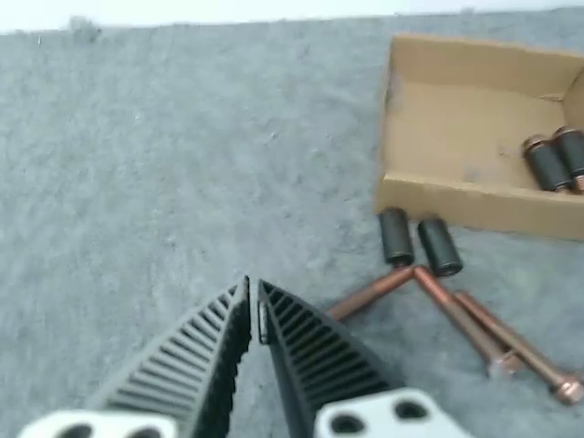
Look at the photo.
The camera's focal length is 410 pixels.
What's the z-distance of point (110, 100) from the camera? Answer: 324 mm
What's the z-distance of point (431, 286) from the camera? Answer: 223 mm
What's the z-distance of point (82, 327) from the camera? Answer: 226 mm
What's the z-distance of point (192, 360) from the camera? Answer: 89 mm
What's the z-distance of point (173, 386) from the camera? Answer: 83 mm
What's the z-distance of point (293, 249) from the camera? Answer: 246 mm
